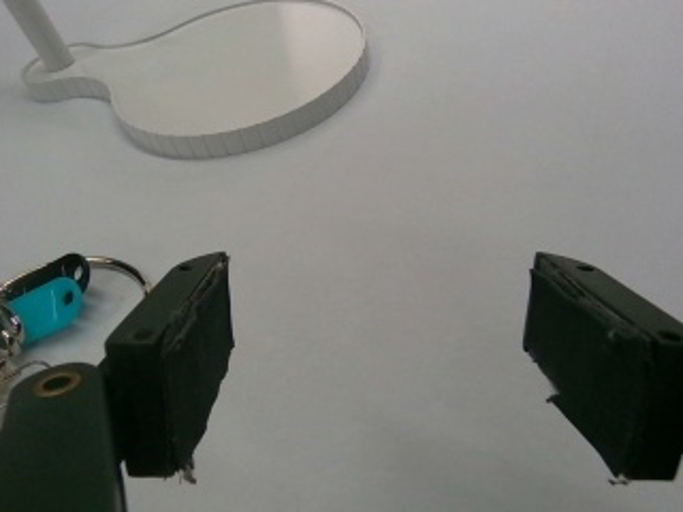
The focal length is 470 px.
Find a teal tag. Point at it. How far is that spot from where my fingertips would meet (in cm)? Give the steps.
Where the fingertips would meet: at (375, 282), depth ≈ 11.2 cm
Teal tag: at (45, 308), depth ≈ 19.2 cm
Ahead = object depth − fingertip depth = 19.2 − 11.2 = 8.0 cm
Right of the fingertips ≈ -13.0 cm
Down from the fingertips ≈ 1.5 cm
Distance = √(ahead² + right² + down²) = √(8.0² + (-13.0)² + 1.5²) = 15.3 cm
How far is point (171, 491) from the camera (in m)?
0.151
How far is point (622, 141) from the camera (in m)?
0.219
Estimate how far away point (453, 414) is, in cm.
15.3
